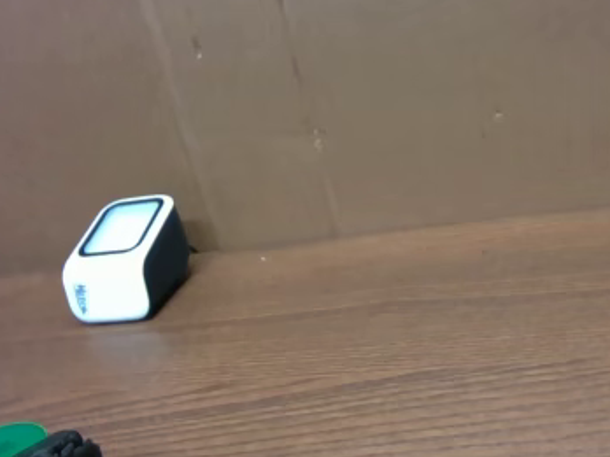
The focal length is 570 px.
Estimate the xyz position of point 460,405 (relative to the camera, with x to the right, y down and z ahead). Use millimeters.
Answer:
(101, 116, 355)

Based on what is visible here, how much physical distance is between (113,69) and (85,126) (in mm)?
82

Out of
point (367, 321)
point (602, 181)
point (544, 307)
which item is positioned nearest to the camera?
point (544, 307)

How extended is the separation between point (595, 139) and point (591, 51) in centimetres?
8.6

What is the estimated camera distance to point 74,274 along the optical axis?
22.93 inches

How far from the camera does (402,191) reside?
24.42 inches

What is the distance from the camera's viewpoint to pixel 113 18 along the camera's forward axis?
2.073 feet

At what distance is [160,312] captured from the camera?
591 mm

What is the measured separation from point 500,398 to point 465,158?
0.994ft

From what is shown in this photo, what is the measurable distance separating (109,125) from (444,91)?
378 mm

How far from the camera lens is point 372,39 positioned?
56.6cm

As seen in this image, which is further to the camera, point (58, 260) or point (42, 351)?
point (58, 260)

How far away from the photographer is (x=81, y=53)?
65.9 centimetres

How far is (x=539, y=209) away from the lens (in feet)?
1.922

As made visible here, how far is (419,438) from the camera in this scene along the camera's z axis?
1.109ft

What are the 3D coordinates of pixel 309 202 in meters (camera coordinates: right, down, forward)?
(0.008, -0.029, 0.657)

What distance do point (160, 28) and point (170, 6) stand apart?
0.026 metres

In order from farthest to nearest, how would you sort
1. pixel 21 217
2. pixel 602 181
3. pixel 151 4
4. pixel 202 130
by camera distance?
pixel 21 217
pixel 202 130
pixel 151 4
pixel 602 181

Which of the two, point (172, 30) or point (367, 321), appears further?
point (172, 30)

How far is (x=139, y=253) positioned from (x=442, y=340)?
1.011 feet

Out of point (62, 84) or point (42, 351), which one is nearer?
point (42, 351)

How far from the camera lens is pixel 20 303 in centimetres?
70.2

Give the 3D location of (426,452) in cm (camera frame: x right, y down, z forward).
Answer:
(7.3, 13.4, 32.6)
